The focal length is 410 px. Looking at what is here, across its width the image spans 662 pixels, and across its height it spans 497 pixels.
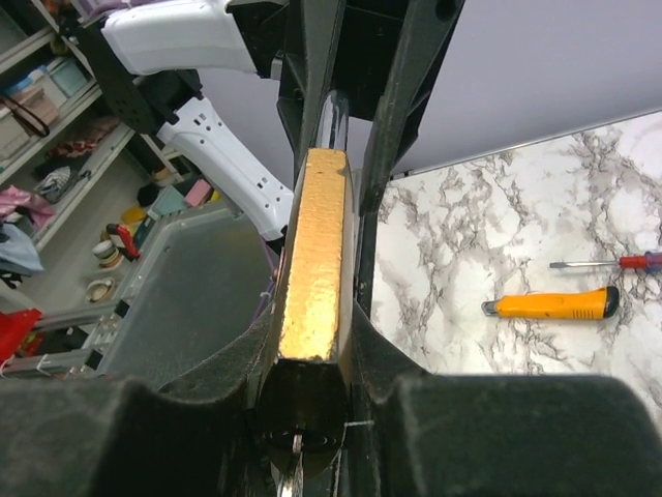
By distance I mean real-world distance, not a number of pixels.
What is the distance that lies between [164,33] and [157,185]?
2.871 m

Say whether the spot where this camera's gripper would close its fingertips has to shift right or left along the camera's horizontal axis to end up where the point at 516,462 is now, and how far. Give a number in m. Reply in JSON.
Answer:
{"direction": "right", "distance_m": 0.020}

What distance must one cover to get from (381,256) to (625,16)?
0.496m

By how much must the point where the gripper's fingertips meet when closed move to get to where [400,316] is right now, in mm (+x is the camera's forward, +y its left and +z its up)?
(409, -97, -69)

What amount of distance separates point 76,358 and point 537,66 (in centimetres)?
95.9

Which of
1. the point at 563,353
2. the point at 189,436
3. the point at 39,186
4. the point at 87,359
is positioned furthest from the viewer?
the point at 39,186

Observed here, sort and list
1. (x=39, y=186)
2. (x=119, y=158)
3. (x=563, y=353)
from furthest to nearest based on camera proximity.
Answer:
(x=119, y=158), (x=39, y=186), (x=563, y=353)

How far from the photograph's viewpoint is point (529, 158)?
2.174 feet

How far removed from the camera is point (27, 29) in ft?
7.202

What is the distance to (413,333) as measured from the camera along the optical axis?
53.1 cm

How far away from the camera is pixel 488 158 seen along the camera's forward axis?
0.702m

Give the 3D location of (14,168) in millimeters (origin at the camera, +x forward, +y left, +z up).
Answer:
(1862, 1484, 387)

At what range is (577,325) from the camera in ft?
1.482

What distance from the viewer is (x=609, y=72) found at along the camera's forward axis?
636 millimetres

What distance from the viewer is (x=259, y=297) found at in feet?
2.292

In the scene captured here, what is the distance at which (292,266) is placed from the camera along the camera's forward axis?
6.4cm

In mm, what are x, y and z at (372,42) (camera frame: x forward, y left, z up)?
(185, -18, 96)

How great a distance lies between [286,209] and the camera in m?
0.532

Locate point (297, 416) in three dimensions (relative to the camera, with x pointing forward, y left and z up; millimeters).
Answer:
(61, 6, -25)

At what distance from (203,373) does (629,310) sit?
1.649 ft

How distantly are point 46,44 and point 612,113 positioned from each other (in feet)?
9.133

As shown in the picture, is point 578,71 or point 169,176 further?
point 169,176

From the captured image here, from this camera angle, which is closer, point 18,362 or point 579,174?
point 579,174

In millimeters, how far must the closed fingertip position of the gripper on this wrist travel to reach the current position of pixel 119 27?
372

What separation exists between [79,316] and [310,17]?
91.6 cm

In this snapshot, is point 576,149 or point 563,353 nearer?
point 563,353

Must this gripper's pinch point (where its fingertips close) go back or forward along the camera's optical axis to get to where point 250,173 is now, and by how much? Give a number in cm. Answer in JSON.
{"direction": "forward", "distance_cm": 36.1}
